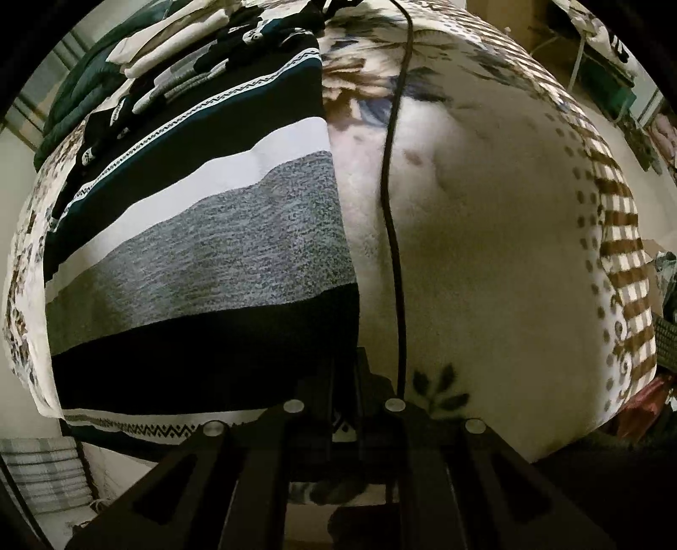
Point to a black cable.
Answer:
[389,215]

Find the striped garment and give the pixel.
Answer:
(198,254)

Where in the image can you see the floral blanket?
(487,254)

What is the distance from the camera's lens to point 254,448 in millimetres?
56

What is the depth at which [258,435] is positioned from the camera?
0.202 ft
